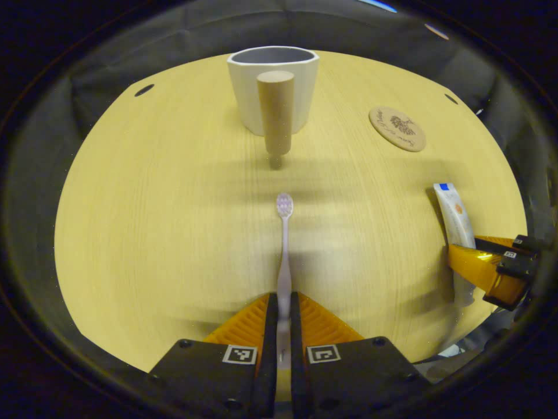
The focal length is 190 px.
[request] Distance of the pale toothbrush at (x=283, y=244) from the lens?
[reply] 5.8 inches
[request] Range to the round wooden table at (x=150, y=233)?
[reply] 5.9 inches
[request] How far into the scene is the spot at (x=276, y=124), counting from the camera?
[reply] 4.3 inches
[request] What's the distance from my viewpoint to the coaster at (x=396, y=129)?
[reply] 7.4 inches
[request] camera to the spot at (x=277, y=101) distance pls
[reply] 3.5 inches
